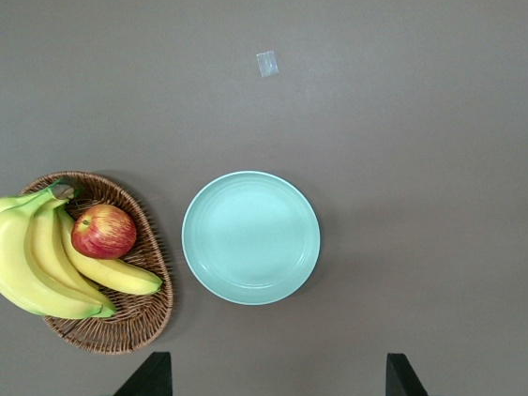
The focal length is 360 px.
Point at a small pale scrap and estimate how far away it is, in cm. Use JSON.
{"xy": [267, 64], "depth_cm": 49.3}
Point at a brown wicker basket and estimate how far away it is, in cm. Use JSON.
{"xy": [123, 337], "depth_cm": 55.6}
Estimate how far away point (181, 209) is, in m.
0.535
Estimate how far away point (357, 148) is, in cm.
51.7
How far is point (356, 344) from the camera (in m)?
0.583
